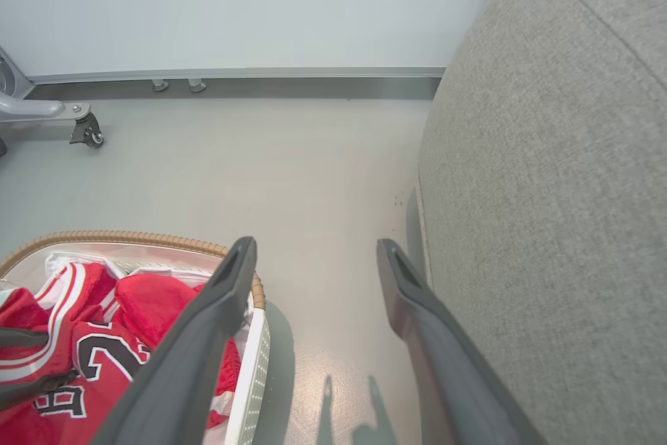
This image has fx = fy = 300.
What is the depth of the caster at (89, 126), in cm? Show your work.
True span ≈ 6.7 cm
Endpoints: (86, 144), (92, 113)
Span in pixels = √((92 − 86)² + (144 − 113)²) = 32 px
Distance from the camera = focal length × true span ÷ span in pixels = 300 × 6.7 ÷ 32 = 62.8 cm
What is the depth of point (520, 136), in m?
0.167
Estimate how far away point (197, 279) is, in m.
0.351
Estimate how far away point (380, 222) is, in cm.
49.2
